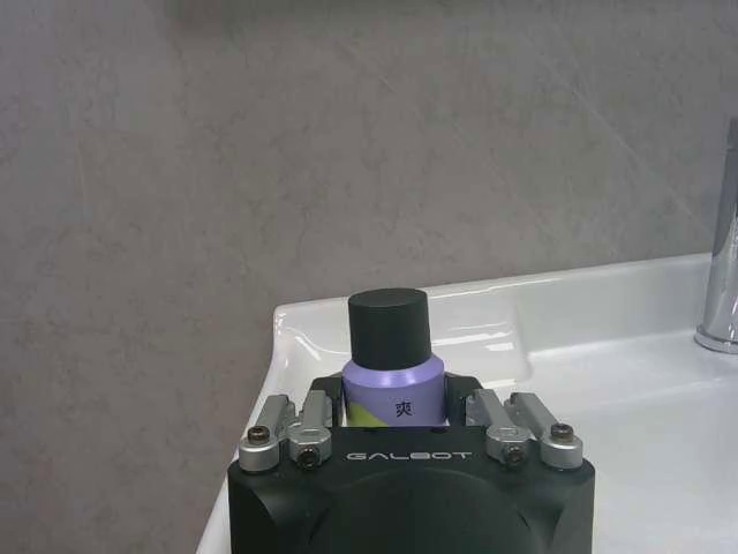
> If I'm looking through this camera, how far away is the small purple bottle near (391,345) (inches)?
7.1 in
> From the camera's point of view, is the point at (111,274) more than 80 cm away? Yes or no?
no
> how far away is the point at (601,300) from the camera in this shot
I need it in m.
0.411 m
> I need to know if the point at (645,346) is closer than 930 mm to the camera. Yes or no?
yes
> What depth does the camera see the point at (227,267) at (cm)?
40.6 cm
